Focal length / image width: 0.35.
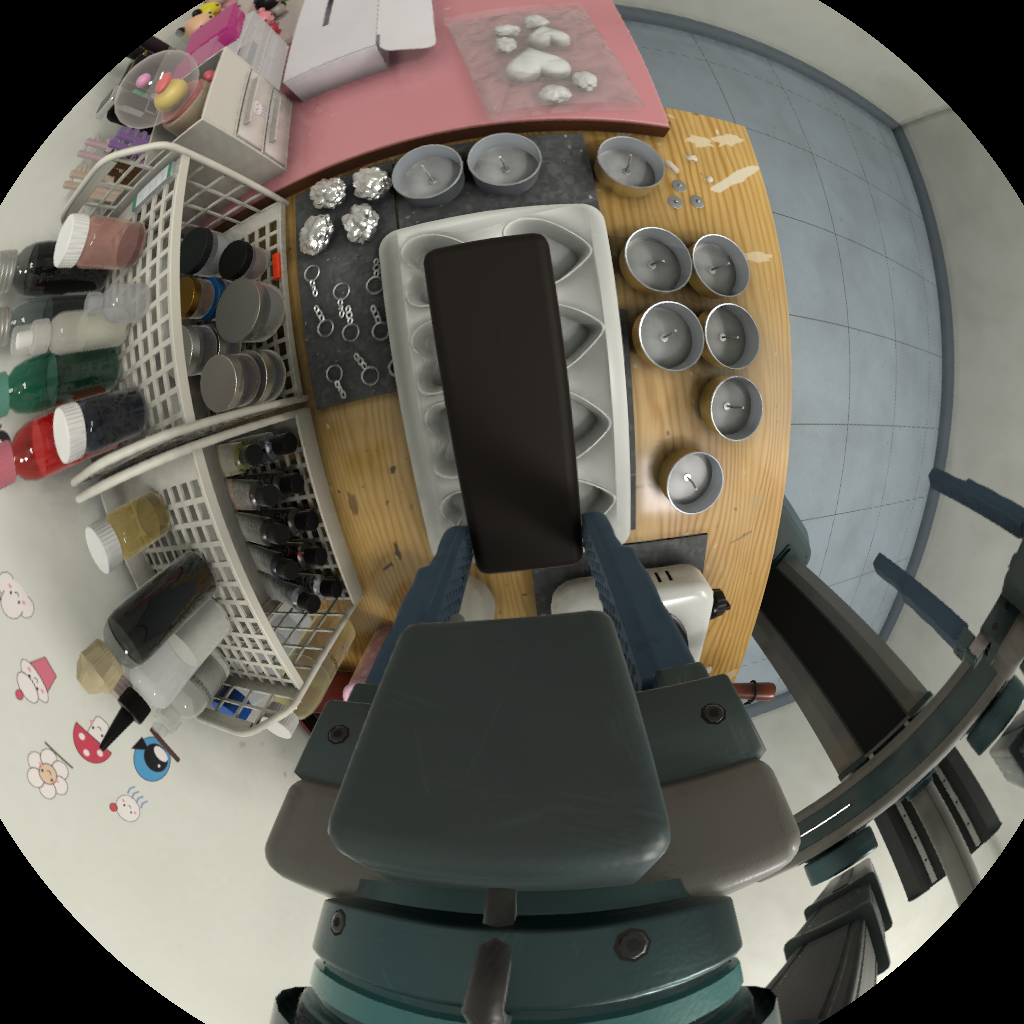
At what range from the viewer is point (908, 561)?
119.0 cm

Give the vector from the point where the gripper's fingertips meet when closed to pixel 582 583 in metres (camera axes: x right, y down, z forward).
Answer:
(0.057, 0.054, 0.150)

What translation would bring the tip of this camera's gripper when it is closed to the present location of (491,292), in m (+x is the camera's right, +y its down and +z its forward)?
(-0.015, -0.095, -0.047)

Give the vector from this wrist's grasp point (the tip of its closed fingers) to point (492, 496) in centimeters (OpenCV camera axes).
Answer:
(-1.5, -1.7, -1.5)

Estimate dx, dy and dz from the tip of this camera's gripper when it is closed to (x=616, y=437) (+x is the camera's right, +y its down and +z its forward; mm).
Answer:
(74, -68, 97)

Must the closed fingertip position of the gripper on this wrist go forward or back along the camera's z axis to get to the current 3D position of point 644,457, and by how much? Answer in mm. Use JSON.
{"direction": "forward", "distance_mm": 131}

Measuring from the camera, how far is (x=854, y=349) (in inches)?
32.94

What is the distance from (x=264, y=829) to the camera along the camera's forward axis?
0.742ft

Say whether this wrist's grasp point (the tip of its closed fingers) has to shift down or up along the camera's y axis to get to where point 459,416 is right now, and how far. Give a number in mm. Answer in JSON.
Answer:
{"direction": "up", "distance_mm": 49}

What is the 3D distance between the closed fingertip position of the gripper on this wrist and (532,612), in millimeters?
218

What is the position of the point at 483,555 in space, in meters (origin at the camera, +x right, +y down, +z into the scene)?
(-0.013, 0.020, 0.164)

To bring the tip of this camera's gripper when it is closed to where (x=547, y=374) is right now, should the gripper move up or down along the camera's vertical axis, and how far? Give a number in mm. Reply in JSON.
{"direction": "up", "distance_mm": 64}

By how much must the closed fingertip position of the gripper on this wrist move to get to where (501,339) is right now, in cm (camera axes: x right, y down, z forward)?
(-1.1, -7.7, -4.0)

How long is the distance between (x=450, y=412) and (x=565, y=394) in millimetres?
47

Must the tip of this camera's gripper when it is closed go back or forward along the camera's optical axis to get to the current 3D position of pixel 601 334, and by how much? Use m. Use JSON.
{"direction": "forward", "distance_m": 0.066}

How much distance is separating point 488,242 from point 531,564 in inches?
5.54

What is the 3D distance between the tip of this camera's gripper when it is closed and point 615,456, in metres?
0.138

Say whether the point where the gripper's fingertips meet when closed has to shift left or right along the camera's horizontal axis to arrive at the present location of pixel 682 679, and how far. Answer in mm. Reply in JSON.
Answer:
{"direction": "right", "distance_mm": 30}

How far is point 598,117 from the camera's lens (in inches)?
6.36
